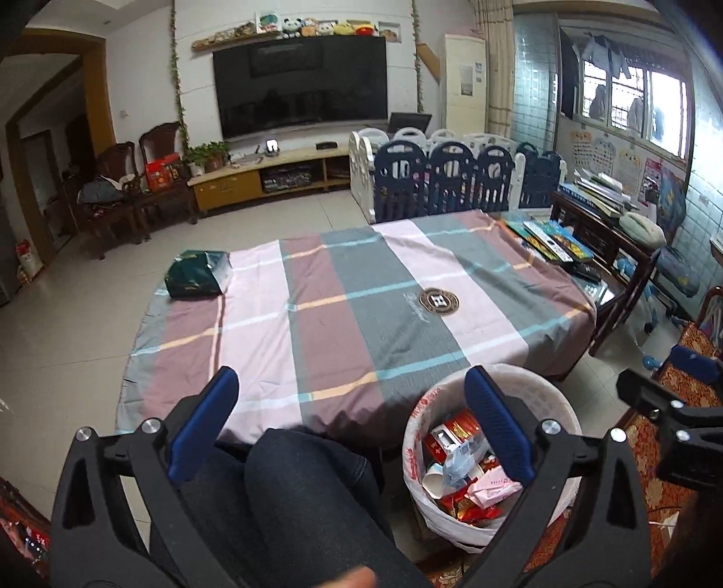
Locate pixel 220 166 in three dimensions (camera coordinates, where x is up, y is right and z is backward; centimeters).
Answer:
(114.2, -118.7, -216.3)

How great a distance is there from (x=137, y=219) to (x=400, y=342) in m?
2.738

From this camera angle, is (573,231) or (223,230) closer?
(573,231)

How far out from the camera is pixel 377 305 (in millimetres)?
542

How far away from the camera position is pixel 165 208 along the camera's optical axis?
7.848 feet

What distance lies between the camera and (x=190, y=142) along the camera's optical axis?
215.0cm

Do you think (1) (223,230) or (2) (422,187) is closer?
(2) (422,187)

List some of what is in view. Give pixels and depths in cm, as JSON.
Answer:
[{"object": "dark green packet", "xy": [197, 274], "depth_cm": 56.5}, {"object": "striped cloth", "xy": [362, 294], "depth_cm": 56.8}, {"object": "white lined waste bin", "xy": [561, 407], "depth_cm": 31.5}, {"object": "red box", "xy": [452, 434], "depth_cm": 38.7}]

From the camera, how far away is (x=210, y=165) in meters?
2.104

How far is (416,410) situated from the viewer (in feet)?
1.150

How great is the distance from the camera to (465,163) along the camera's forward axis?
164.5 centimetres

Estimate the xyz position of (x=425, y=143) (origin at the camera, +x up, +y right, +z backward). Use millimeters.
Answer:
(1357, 699, -2237)

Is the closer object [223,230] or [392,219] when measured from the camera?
[392,219]

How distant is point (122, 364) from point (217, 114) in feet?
7.625

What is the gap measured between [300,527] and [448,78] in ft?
10.184

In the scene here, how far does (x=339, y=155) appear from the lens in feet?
7.466

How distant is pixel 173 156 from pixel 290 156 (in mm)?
1175

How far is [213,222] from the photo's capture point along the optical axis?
219.0cm
